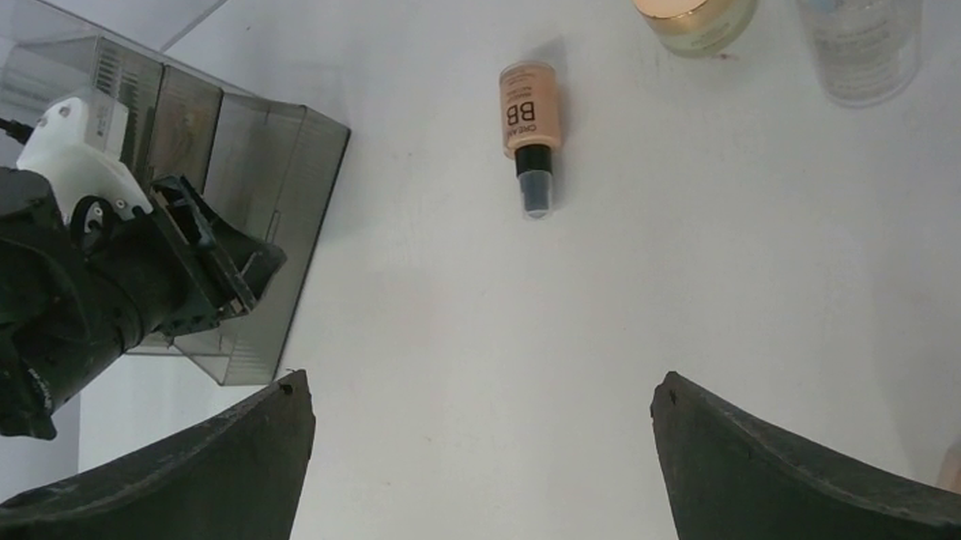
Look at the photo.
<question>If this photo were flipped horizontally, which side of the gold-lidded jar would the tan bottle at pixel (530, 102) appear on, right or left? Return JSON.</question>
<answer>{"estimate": "right"}</answer>
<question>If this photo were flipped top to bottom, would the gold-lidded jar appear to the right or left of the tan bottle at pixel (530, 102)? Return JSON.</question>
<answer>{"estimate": "right"}</answer>
